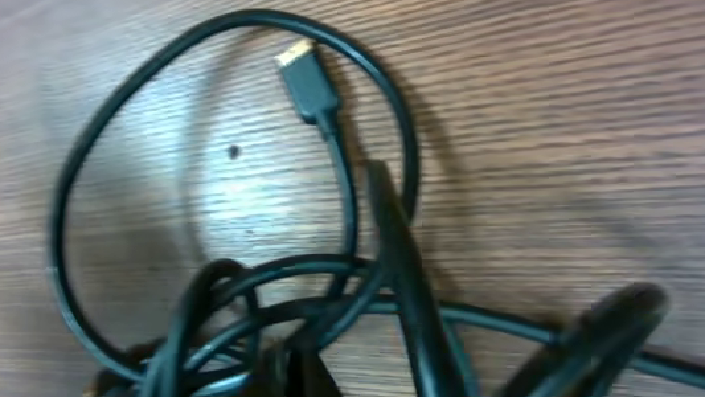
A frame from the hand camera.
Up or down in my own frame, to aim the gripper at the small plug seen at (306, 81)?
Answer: up
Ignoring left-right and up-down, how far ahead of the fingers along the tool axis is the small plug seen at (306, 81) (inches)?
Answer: about 2.8 in
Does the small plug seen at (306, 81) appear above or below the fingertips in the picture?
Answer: above
